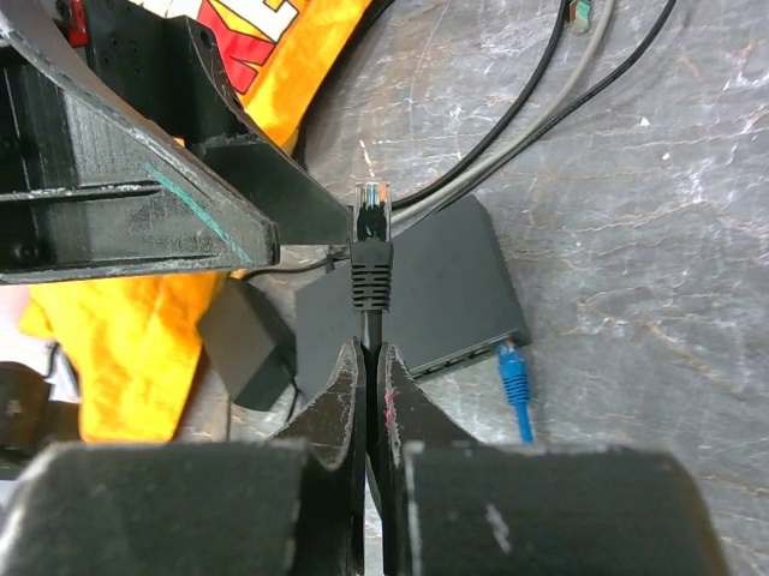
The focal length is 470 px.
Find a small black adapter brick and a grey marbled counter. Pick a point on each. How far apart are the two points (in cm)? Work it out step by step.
Small black adapter brick: at (246, 342), depth ≈ 36.1 cm
Grey marbled counter: at (649, 239), depth ≈ 25.1 cm
Gap across the image ≈ 25.7 cm
Depth gap = 36.1 − 25.1 = 11.0 cm
Straight-line distance = √(gap across the image² + depth gap²) = √(25.7² + 11.0²) = 28.0 cm
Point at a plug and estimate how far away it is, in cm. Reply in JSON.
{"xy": [370, 202], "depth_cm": 15.0}
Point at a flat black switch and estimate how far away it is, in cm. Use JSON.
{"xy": [449, 282], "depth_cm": 28.6}
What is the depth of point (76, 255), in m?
0.14
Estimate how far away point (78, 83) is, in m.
0.12
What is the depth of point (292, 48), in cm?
44.0
